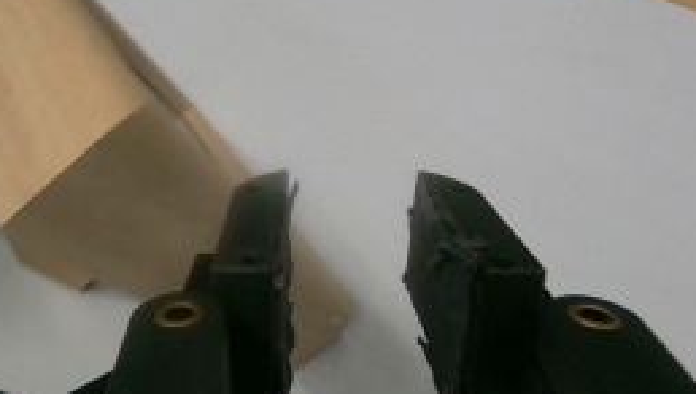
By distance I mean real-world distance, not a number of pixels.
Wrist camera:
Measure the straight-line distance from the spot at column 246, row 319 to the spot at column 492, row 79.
~23 cm
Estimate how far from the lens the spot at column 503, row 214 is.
~23 cm
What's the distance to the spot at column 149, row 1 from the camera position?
~32 cm
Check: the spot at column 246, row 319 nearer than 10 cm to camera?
yep
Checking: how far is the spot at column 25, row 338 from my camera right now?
~19 cm
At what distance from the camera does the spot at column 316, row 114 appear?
~26 cm
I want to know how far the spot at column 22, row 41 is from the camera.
~10 cm
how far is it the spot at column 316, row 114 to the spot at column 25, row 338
~15 cm
